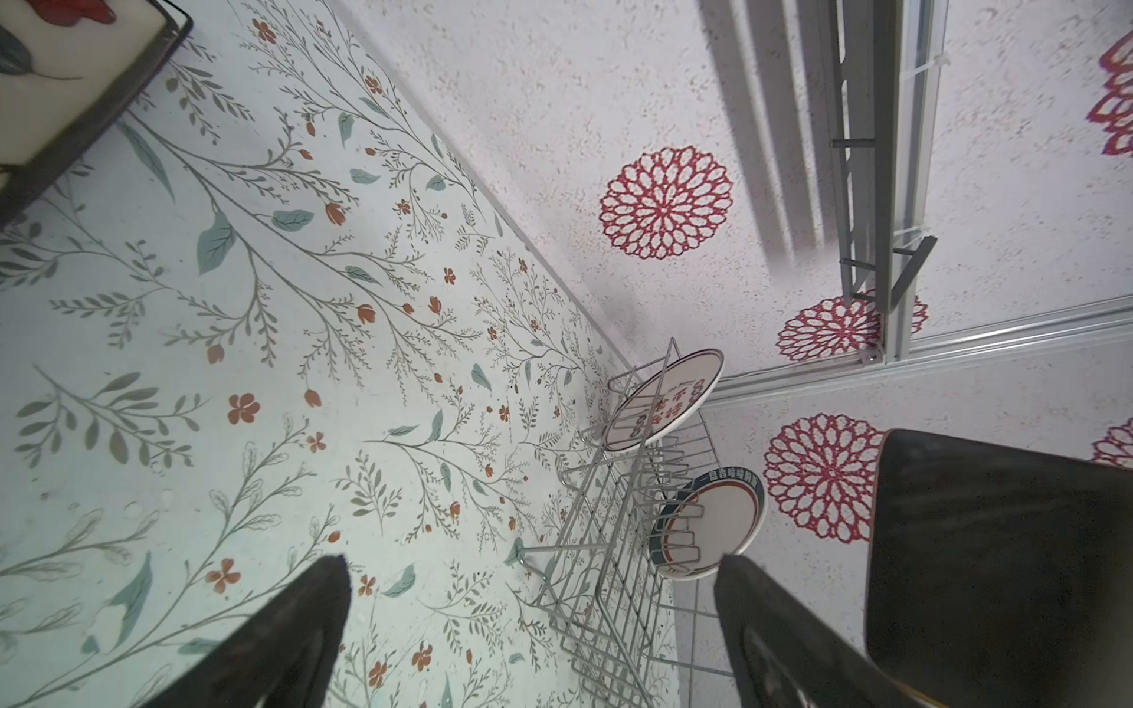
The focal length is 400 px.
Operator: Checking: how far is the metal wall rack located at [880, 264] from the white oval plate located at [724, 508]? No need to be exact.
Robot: 352 millimeters
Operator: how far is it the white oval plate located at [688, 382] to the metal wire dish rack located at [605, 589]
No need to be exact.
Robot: 270 millimeters
